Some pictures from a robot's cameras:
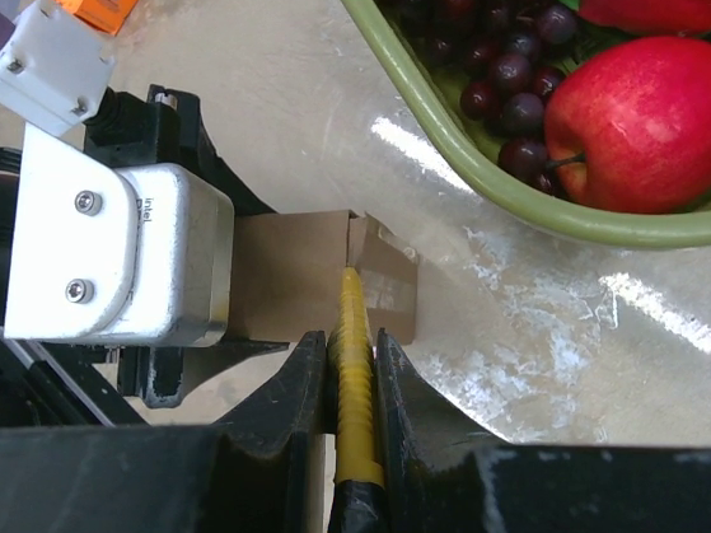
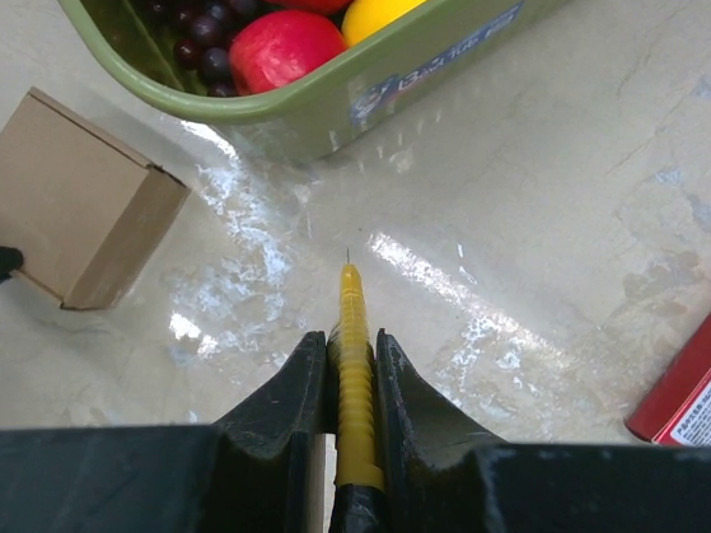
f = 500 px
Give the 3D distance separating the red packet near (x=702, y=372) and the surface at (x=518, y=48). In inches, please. 10.3
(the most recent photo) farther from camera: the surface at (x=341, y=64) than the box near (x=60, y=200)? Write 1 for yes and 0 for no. 0
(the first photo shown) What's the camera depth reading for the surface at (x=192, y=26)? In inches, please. 15.9
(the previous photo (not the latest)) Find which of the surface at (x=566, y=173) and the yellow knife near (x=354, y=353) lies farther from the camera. surface at (x=566, y=173)
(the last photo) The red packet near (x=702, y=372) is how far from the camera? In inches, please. 12.6
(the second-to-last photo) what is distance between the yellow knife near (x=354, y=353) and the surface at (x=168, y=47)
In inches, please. 15.1
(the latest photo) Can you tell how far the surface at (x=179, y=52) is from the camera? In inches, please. 13.1
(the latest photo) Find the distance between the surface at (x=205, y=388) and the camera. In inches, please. 14.8
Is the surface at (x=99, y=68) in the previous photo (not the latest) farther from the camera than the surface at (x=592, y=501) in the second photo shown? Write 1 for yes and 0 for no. 1
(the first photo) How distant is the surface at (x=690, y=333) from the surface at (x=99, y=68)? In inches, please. 11.8
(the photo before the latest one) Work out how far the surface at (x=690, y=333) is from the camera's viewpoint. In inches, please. 10.6
